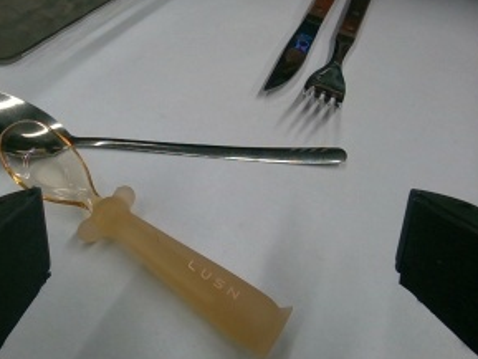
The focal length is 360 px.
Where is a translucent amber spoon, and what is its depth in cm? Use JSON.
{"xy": [40, 157], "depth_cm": 15.6}
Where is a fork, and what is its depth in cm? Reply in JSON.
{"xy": [325, 83], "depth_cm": 21.9}
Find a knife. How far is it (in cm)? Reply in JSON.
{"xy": [293, 57], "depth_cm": 23.5}
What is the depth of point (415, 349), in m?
0.129
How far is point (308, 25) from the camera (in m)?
0.261
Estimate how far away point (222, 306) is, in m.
0.115
